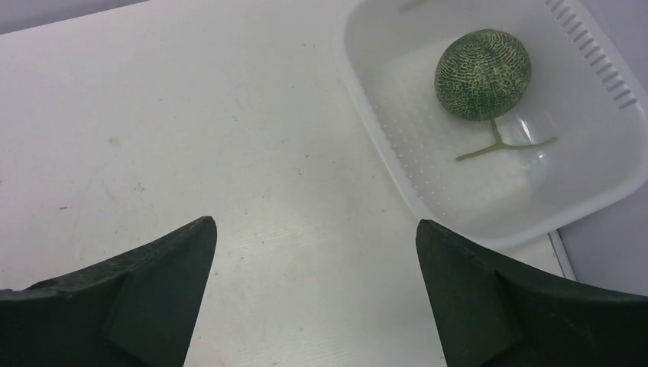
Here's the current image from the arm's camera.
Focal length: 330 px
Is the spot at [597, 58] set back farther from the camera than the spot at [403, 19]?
no

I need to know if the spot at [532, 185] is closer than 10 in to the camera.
no

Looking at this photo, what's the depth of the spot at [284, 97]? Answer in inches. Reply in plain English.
21.4 in.

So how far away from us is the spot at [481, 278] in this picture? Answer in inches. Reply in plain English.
3.5 in from the camera.

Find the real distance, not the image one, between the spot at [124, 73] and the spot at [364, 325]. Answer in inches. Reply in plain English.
Roughly 22.5 in.

